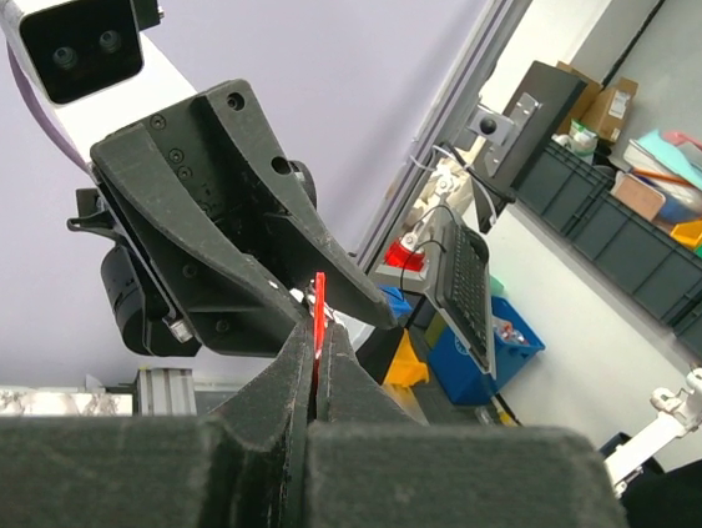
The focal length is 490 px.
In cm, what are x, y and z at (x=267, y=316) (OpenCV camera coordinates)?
(-3.2, 2.0, 18.8)

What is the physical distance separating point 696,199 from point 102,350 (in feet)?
7.424

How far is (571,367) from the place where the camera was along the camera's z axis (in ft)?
7.693

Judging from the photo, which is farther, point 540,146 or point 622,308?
point 622,308

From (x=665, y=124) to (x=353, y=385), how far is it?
2936mm

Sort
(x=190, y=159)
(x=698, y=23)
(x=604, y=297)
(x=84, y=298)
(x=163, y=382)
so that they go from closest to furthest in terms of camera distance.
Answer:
(x=190, y=159) → (x=84, y=298) → (x=163, y=382) → (x=604, y=297) → (x=698, y=23)

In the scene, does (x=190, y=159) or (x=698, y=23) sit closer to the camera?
(x=190, y=159)

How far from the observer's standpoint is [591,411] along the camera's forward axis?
7.312 ft

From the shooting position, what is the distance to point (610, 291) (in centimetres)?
224.2

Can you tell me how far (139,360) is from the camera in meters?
0.828

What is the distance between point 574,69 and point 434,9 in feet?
7.964

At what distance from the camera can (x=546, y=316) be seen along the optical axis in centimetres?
249.7

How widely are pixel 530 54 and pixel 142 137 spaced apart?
3033 mm

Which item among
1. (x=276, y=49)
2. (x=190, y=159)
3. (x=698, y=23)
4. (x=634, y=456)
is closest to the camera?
(x=190, y=159)

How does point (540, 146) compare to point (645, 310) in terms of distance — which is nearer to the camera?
point (540, 146)

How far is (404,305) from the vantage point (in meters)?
1.211

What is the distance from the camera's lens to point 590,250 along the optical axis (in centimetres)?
231.0

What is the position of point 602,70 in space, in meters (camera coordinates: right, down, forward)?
(1.403, -1.077, 2.742)

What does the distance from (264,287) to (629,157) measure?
100.51 inches

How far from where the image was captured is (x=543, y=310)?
2.523 metres

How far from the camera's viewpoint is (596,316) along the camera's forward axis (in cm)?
227.6

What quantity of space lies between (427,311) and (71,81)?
2737 millimetres

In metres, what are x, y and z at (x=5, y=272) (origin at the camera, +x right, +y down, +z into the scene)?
(-0.467, 0.012, 0.645)
